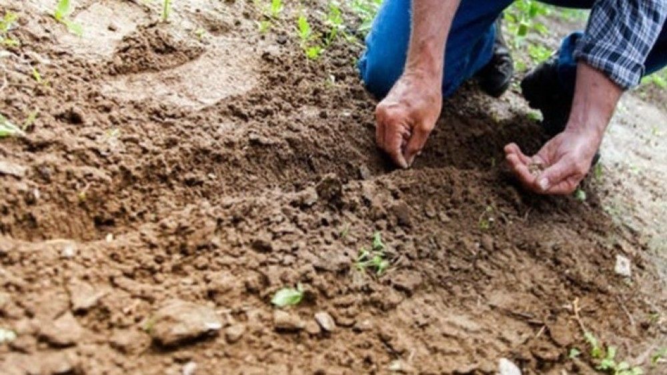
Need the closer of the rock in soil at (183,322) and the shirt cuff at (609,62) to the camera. rock in soil
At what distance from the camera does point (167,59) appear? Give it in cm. 146
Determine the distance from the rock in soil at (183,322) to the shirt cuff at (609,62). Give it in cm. 76
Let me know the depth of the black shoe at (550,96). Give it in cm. 163
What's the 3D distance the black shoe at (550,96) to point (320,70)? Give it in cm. 39
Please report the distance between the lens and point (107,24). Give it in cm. 150
